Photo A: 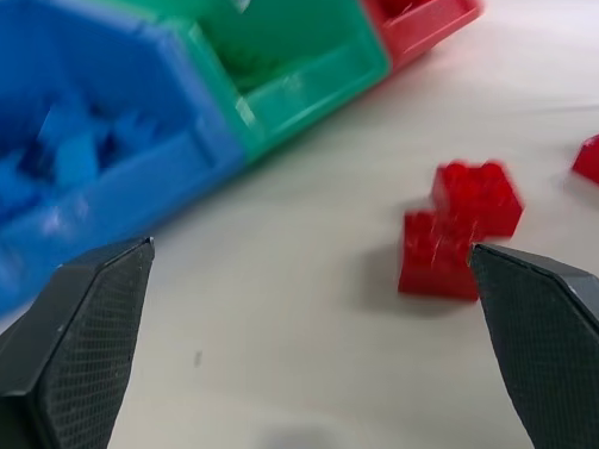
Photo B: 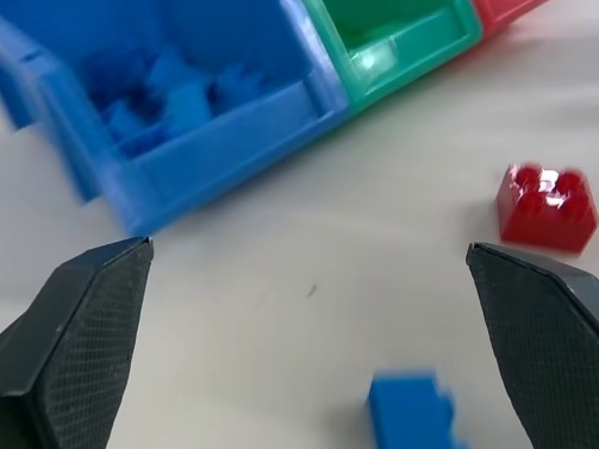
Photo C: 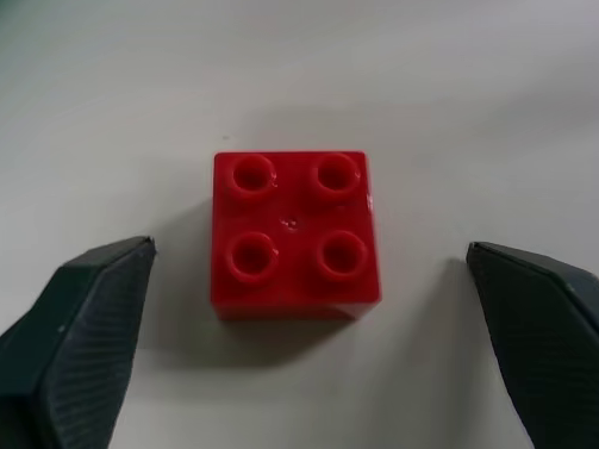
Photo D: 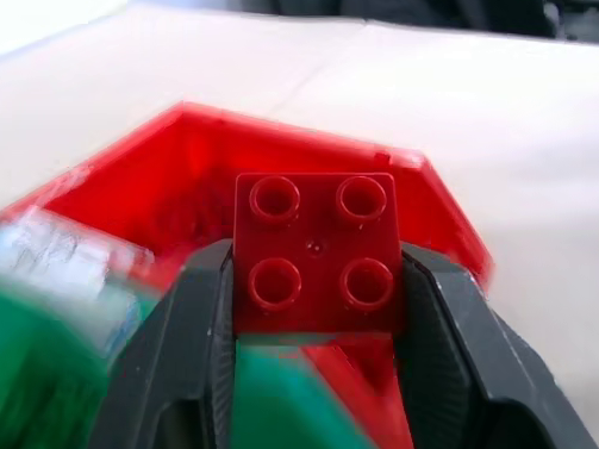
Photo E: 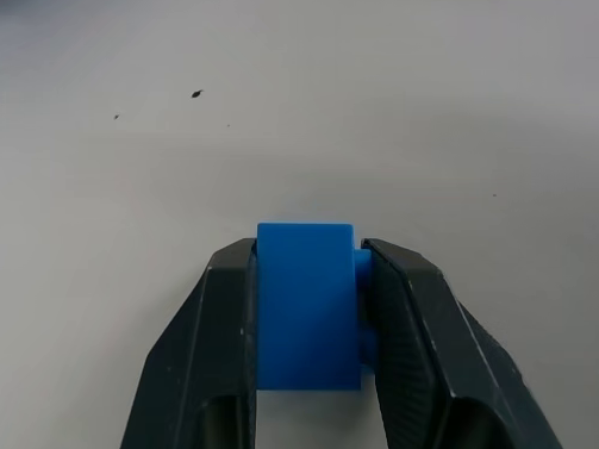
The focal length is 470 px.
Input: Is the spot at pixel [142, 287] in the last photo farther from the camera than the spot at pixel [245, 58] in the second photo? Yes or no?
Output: No.
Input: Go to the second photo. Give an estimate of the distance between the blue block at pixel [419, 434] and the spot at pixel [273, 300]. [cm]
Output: 7.4 centimeters.
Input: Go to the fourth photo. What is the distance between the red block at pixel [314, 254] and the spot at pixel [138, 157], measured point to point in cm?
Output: 18.3 centimeters.
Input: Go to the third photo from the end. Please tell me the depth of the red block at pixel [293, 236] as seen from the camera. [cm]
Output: 9.2 centimeters.
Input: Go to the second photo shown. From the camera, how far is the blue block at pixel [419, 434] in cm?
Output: 13.0 centimeters.
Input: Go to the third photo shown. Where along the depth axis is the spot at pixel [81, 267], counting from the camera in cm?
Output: 7.3 centimeters.
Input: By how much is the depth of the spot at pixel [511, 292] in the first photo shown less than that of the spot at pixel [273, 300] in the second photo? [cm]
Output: 9.5 centimeters.
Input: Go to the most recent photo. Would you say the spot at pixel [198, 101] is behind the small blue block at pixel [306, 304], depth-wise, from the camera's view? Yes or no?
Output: Yes.
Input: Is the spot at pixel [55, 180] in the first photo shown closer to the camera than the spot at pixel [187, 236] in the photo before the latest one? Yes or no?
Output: Yes.
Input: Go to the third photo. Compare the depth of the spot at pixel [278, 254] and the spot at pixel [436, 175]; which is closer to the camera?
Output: The spot at pixel [278, 254].
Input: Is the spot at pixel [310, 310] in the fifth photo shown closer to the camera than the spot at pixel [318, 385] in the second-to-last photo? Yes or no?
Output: Yes.
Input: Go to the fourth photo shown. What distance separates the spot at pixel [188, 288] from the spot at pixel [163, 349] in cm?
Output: 1.4 centimeters.
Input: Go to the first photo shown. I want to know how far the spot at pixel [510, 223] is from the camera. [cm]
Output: 21.0 centimeters.
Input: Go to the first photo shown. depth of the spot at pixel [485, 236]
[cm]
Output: 21.4 centimeters.
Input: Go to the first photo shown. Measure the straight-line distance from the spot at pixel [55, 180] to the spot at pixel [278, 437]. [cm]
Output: 15.1 centimeters.
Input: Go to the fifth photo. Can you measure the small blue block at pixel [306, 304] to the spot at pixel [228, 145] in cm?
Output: 5.0 centimeters.
